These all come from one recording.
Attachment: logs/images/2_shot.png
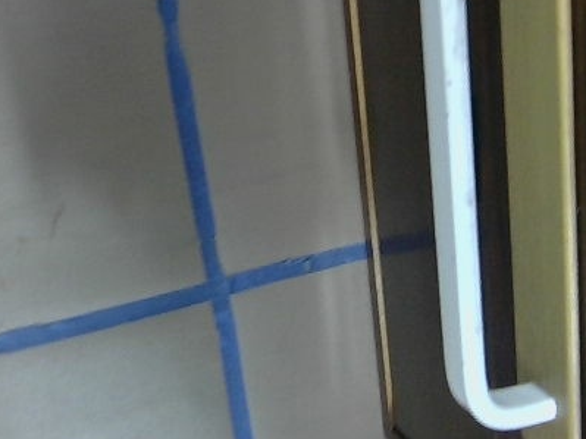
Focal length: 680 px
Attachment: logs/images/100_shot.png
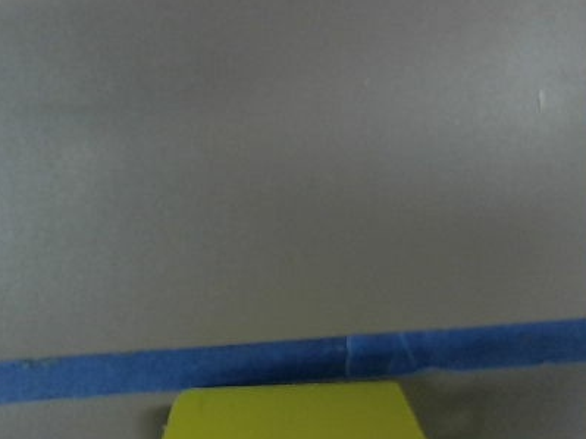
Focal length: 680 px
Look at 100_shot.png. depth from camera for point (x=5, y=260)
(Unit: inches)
5.8 inches
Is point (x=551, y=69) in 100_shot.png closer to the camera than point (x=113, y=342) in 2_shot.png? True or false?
true
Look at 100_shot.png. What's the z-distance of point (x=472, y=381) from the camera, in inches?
6.2 inches
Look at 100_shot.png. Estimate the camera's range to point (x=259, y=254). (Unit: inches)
5.9 inches
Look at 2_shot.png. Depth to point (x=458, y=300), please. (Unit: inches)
8.7 inches
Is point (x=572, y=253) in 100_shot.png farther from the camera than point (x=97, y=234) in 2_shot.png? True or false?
false
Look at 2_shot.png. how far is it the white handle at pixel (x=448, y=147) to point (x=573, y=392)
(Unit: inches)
3.4 inches
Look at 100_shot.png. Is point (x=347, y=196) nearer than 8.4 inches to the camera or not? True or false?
true
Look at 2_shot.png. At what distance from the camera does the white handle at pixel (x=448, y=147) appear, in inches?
8.4 inches
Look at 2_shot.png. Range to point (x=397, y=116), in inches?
11.8 inches
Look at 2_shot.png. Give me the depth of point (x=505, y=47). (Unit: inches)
8.5 inches
